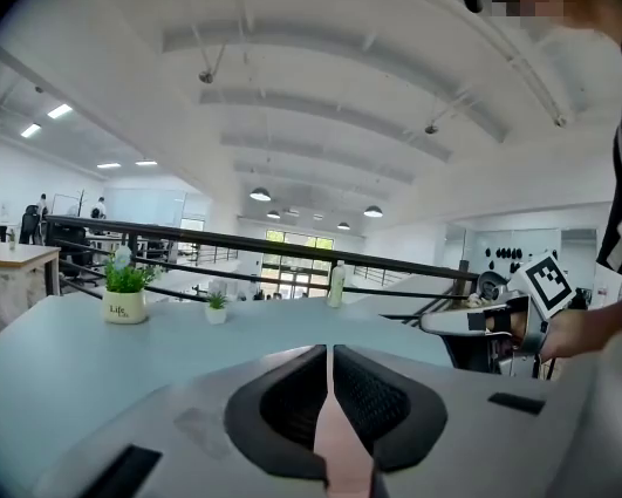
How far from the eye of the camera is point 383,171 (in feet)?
14.911

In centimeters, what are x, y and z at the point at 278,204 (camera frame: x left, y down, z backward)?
(123.8, -167.7, -657.7)

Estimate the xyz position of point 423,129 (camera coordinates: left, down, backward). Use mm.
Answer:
(-2212, -2472, -2825)

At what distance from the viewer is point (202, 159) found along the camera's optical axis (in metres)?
3.633

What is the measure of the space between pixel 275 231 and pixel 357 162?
151.29 inches

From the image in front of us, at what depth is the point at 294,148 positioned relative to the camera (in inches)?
170.80

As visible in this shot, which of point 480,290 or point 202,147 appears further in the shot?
point 202,147

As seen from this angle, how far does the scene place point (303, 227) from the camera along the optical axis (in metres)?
6.885

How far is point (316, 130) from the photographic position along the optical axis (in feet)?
11.926

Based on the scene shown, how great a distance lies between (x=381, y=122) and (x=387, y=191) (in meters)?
2.684

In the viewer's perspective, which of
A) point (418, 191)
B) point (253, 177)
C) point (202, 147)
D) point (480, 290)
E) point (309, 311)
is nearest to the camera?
point (309, 311)

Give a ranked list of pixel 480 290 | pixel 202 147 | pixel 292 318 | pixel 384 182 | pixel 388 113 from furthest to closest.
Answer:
1. pixel 384 182
2. pixel 202 147
3. pixel 388 113
4. pixel 480 290
5. pixel 292 318

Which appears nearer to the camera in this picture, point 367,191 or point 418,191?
point 418,191

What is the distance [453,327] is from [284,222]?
22.650ft

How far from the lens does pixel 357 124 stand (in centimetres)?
306.1

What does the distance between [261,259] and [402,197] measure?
19.115 feet

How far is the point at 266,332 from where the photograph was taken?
0.449m

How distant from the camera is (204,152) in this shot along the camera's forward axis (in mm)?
3609

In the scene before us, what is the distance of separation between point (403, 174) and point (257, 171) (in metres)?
4.434

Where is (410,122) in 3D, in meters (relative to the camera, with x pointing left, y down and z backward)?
(-1.886, -2.523, -2.770)

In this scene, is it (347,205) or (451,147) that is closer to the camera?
(451,147)

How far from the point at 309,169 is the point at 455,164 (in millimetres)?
3896

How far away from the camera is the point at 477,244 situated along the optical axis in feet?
12.666
